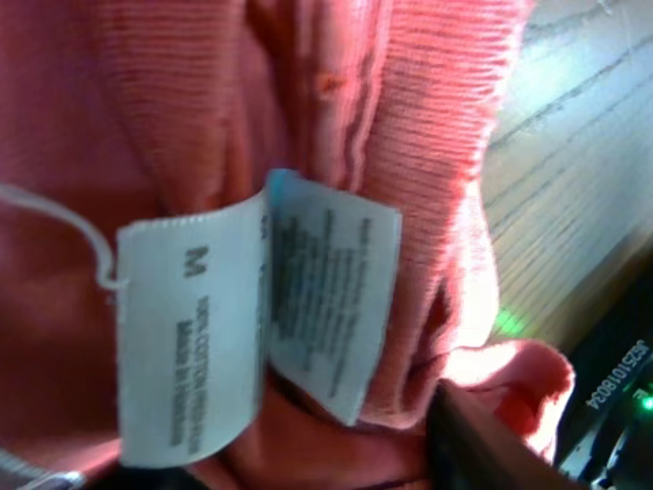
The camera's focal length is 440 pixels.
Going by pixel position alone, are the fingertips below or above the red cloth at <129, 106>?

Below

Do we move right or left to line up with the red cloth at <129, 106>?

Left

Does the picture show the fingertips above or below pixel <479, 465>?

Above

